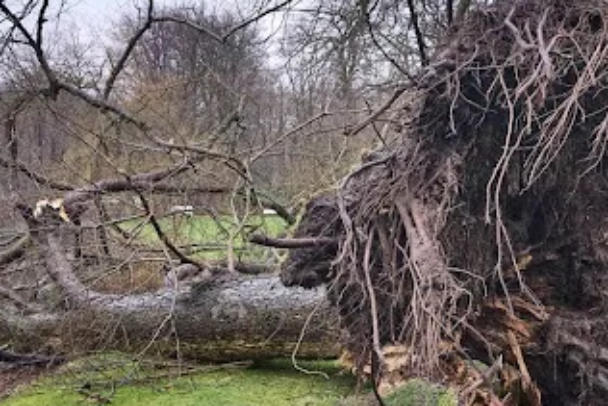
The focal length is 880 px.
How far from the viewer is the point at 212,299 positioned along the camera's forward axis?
326 inches

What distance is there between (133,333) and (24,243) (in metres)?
2.13

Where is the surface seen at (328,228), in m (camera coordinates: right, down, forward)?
(0.16, 0.16, 5.67)

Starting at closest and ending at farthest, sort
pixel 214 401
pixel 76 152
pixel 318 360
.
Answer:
pixel 214 401 → pixel 318 360 → pixel 76 152

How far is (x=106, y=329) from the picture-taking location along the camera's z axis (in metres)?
8.55

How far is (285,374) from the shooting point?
7.90 m

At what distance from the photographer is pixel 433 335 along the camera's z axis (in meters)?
4.47

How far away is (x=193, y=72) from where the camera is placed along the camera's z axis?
47.1ft

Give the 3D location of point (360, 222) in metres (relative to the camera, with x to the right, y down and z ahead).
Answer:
(0.33, 0.11, 5.10)

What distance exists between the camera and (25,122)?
12.8 metres

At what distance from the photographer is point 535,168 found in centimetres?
472

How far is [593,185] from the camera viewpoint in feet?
16.0

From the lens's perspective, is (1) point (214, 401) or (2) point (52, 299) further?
(2) point (52, 299)

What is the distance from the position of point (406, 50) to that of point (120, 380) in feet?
12.3

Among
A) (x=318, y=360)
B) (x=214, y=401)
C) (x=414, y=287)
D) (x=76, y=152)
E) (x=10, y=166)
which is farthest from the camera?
(x=76, y=152)

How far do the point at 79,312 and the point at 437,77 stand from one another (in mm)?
5050

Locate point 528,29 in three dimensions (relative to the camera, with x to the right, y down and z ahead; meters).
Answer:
(1.18, -0.91, 4.59)

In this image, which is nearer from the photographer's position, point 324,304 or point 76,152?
point 324,304

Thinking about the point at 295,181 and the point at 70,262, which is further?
the point at 295,181

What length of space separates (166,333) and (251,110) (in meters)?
6.61

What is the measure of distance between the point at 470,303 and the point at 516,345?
13.9 inches

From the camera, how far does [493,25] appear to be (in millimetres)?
4897

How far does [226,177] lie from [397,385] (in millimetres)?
7441
